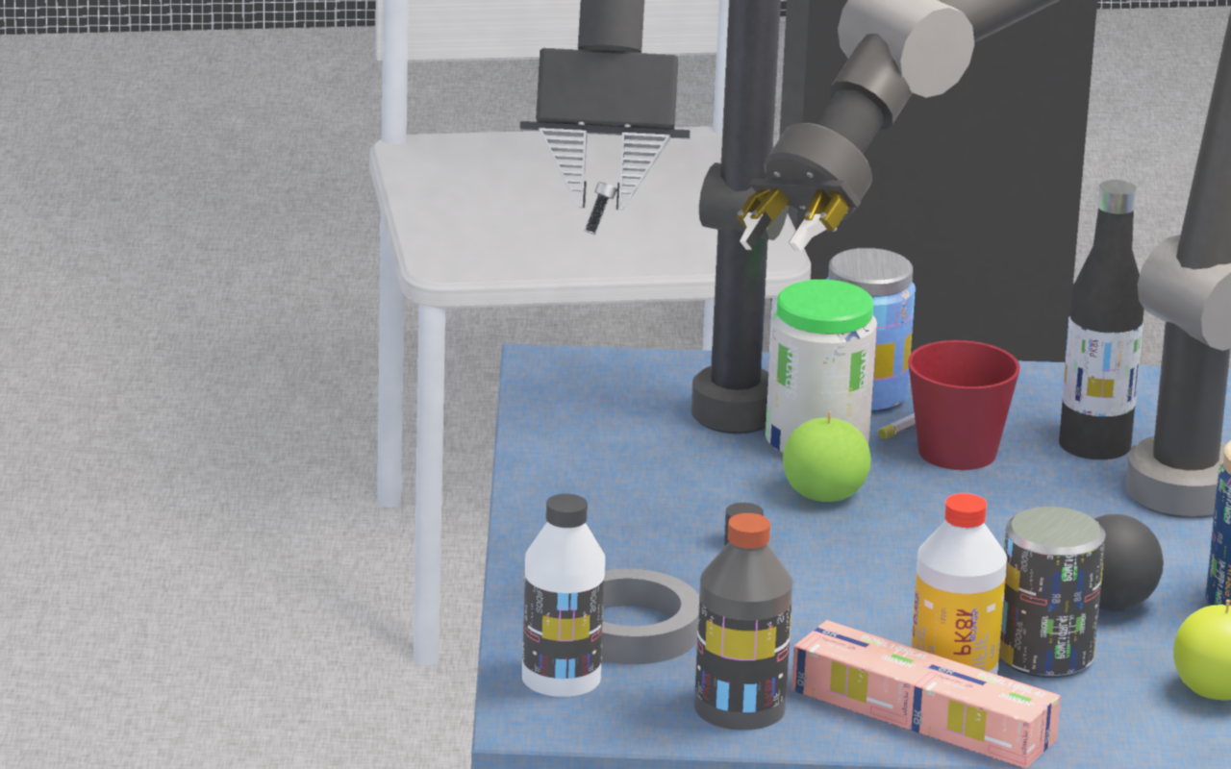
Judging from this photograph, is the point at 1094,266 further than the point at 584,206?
Yes

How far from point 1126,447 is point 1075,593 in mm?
396

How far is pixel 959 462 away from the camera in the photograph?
3626 millimetres

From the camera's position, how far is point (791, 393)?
360.9cm

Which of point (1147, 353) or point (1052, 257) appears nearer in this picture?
point (1052, 257)

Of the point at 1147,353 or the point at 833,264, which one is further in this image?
the point at 1147,353

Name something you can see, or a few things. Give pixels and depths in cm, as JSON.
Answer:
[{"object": "can", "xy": [1051, 591], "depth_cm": 328.6}]

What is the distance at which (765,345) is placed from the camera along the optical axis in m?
5.650

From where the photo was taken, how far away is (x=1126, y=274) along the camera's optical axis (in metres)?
3.597

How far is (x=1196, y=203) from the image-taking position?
3.486 metres

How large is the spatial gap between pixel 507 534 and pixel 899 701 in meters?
0.408

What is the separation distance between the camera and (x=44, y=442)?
17.495 feet

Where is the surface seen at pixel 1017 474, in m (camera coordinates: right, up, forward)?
(0.327, -0.073, 3.627)

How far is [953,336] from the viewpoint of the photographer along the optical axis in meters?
5.168

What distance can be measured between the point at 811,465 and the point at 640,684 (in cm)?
32.0

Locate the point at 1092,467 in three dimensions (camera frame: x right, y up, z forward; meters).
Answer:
(0.390, -0.068, 3.643)

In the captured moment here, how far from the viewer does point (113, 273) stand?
18.969 ft

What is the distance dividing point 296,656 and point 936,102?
3.140ft
